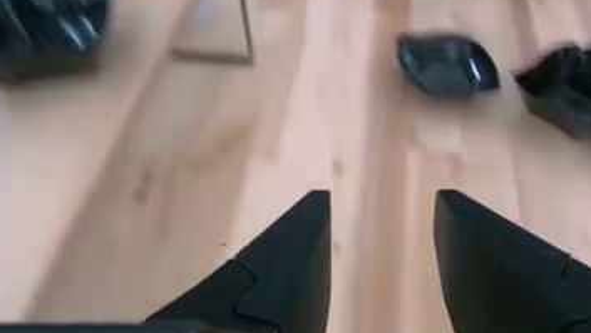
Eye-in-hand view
[request] I need to know whether the square black dish near x=25, y=32 is less than 20 cm from the hand's fingertips. True or false?
[reply] False.
